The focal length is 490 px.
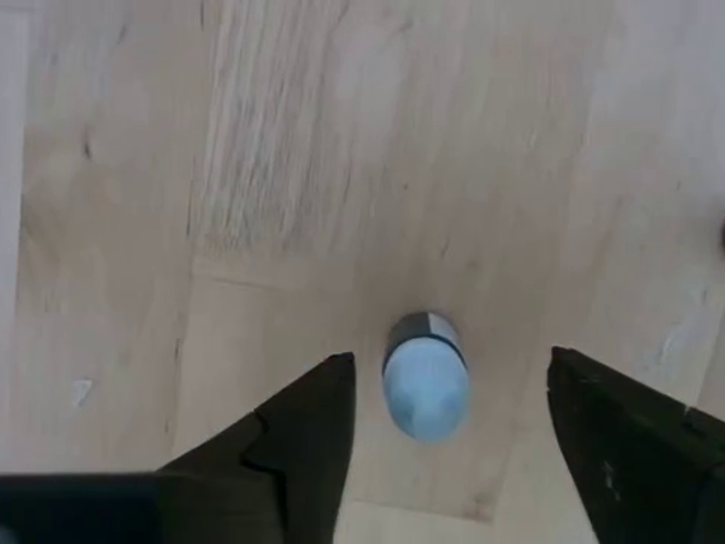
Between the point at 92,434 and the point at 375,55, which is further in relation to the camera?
the point at 92,434

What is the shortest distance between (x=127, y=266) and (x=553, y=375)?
110mm

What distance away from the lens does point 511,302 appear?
12.6 cm

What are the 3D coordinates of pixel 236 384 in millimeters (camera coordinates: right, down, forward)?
(-34, 31, 138)

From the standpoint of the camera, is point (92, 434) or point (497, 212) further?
point (92, 434)

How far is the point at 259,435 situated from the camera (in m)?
0.068

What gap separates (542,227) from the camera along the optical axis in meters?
0.120

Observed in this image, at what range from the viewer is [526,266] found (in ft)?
0.404

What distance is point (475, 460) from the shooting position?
0.446 feet

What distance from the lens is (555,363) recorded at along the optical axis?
9.8cm

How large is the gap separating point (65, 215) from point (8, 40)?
0.146 feet

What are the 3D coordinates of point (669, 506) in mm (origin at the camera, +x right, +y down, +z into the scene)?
(41, 31, 61)

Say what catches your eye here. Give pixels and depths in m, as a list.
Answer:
- pale cap (423, 375): 0.090 m

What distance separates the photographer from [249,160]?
0.412 feet

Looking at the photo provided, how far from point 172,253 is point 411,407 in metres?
0.079

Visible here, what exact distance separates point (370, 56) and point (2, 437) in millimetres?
148

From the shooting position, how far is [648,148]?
114mm
